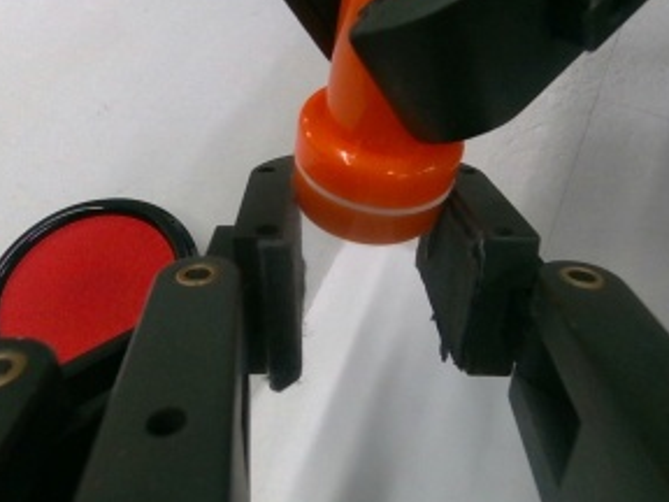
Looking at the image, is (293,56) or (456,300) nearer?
(456,300)

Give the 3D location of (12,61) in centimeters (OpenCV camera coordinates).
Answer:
(-14.7, -8.7, 22.6)

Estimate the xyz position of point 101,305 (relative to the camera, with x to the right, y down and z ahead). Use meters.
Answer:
(-0.070, 0.016, 0.149)

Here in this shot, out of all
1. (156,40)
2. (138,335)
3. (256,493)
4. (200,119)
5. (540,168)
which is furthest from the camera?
(156,40)

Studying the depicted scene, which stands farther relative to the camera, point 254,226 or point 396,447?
point 396,447

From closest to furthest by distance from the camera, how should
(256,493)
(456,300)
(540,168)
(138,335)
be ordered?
(138,335) < (456,300) < (256,493) < (540,168)

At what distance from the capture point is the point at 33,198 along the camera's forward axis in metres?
0.186

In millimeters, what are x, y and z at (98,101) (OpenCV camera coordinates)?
(-99, -63, 210)

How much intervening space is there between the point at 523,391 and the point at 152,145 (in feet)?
0.545

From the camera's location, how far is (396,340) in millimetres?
151

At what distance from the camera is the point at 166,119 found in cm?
20.2

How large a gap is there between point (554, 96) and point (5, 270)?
0.204 m

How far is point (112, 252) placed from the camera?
158 millimetres

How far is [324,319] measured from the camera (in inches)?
6.11

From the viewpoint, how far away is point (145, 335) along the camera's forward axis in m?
0.060

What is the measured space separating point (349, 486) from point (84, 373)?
8.8cm

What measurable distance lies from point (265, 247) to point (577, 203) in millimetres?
137

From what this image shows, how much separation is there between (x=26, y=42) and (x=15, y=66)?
1.6 centimetres

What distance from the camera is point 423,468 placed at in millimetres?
133

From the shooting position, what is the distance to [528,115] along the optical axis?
0.193 meters

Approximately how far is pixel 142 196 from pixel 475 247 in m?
0.140

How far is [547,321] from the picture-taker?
7.2cm

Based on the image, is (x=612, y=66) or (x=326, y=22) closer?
(x=326, y=22)
